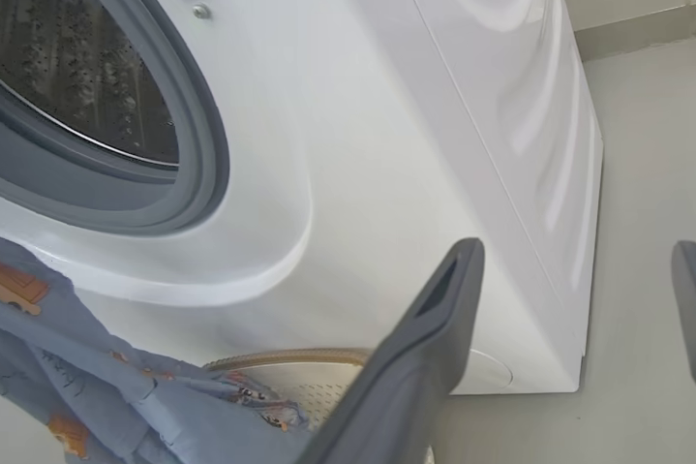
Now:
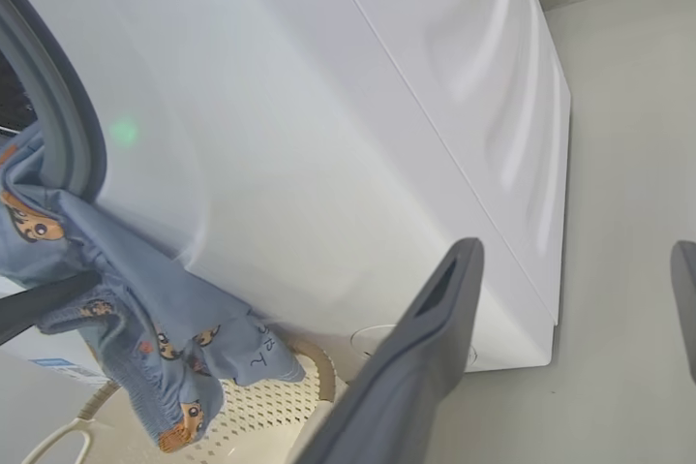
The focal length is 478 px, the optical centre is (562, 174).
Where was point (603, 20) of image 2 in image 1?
[636, 74]
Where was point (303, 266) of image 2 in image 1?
[377, 287]
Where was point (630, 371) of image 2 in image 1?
[650, 403]
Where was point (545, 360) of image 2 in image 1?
[573, 388]
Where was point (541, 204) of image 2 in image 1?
[576, 244]
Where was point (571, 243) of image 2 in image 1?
[600, 281]
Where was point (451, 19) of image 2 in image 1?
[514, 86]
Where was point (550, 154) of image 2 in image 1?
[584, 199]
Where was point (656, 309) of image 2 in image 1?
[676, 347]
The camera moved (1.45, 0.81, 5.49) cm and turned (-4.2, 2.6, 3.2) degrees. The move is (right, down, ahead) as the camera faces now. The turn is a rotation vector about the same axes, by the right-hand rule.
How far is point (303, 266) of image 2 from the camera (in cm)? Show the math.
In image 1: (377, 287)
Lens distortion: small
Without the rotation = (377, 287) rotated by (4.2, -2.6, -3.2) degrees = (360, 263)
Disparity in x = 360 - 303 = 57 px
Pixels from centre = 360 - 562 = -202 px
Depth = (focal length · move right - pixels from centre · move ahead) / disparity = (478 · 1.45 - (-202) · 5.49) / 57 = (693.1 - (-1108.98)) / 57 = 1802.08 / 57 = 31.6 cm
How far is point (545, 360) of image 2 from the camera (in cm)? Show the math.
In image 1: (573, 388)
Lens distortion: small
Without the rotation = (573, 388) rotated by (4.2, -2.6, -3.2) degrees = (562, 347)
Disparity in x = 562 - 545 = 17 px
Pixels from centre = 562 - 562 = 0 px
Depth = (focal length · move right - pixels from centre · move ahead) / disparity = (478 · 1.45 - 0 · 5.49) / 17 = (693.1 - 0) / 17 = 693.1 / 17 = 40.8 cm
